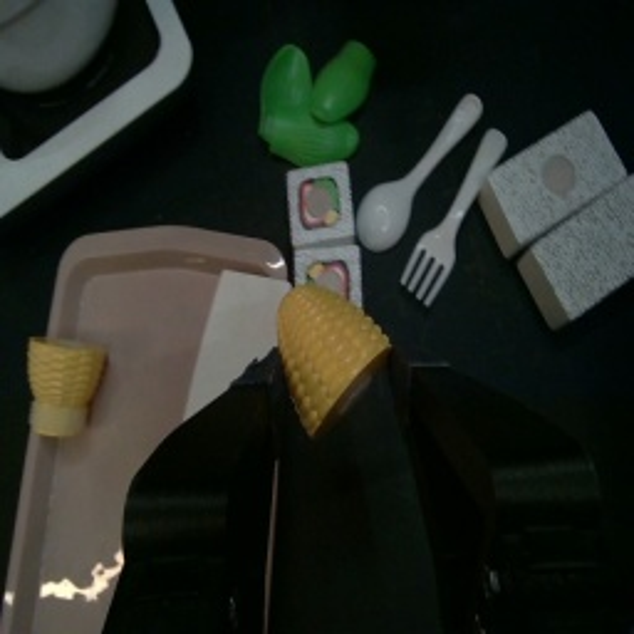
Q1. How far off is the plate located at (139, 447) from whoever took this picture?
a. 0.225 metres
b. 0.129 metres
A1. a.

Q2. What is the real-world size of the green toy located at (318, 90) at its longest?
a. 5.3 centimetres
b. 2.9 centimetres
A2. a.

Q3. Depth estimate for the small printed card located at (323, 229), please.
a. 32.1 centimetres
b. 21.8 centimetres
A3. b.

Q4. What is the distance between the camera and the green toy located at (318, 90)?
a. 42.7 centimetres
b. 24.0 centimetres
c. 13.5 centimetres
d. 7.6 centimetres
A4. b.

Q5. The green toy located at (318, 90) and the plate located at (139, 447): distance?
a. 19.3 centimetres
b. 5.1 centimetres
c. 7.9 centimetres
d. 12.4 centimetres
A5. a.

